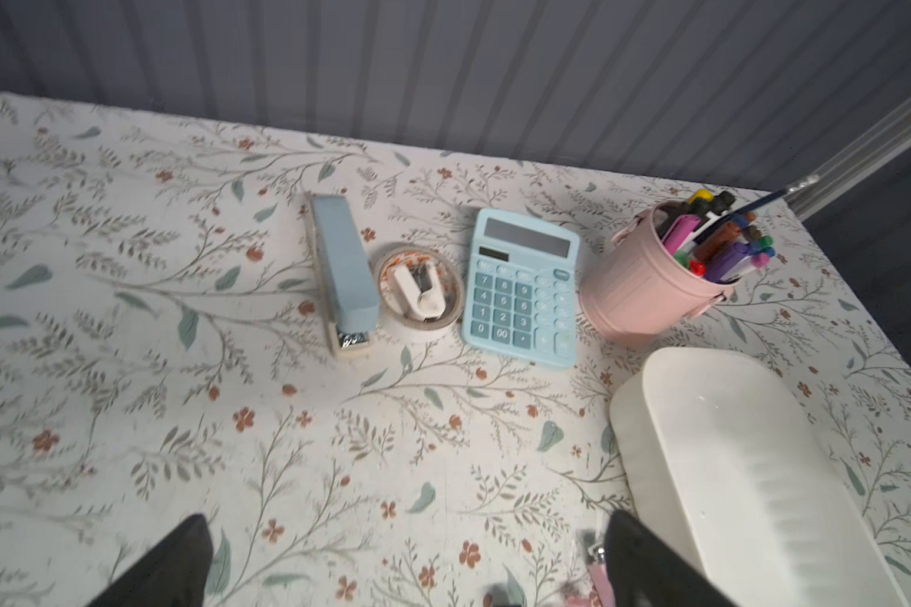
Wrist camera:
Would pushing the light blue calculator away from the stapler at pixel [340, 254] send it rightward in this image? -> yes
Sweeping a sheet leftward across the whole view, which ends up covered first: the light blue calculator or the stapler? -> the light blue calculator
